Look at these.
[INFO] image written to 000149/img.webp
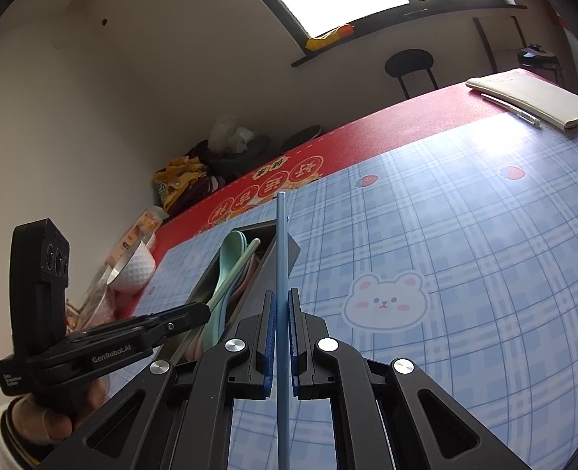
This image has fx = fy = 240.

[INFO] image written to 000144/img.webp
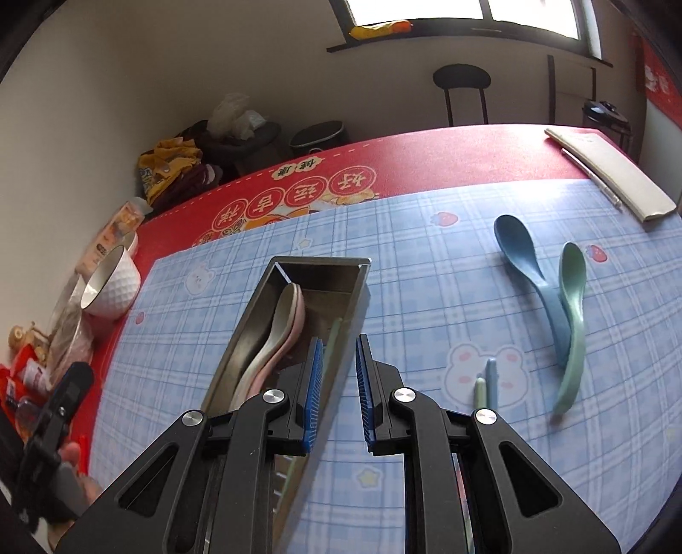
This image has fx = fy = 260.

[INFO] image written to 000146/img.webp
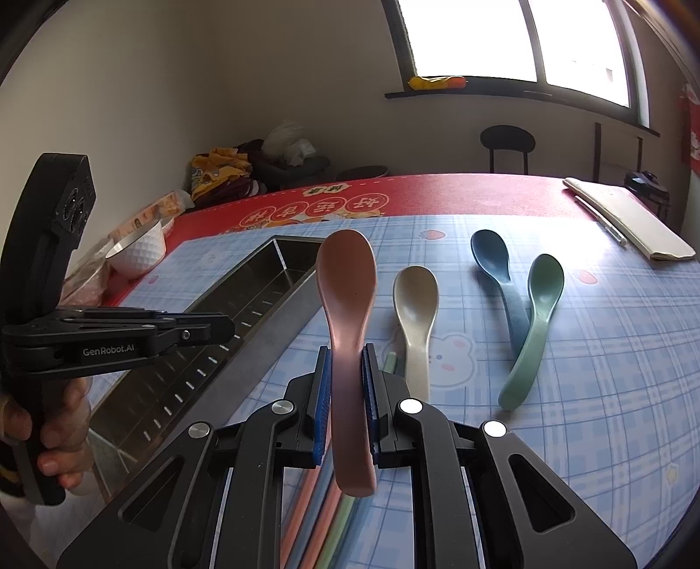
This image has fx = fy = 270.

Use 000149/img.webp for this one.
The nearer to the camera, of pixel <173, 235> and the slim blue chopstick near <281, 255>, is the slim blue chopstick near <281, 255>.
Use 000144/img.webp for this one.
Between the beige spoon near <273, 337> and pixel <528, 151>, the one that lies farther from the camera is pixel <528, 151>.
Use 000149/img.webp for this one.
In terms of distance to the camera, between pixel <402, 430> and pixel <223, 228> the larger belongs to pixel <223, 228>.
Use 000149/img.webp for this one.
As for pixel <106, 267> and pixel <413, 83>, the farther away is pixel <413, 83>.
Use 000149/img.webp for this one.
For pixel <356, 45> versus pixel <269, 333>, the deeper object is pixel <356, 45>.
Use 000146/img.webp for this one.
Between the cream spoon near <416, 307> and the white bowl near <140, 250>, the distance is 0.491 metres.
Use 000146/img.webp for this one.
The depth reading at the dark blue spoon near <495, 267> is 0.215 metres.
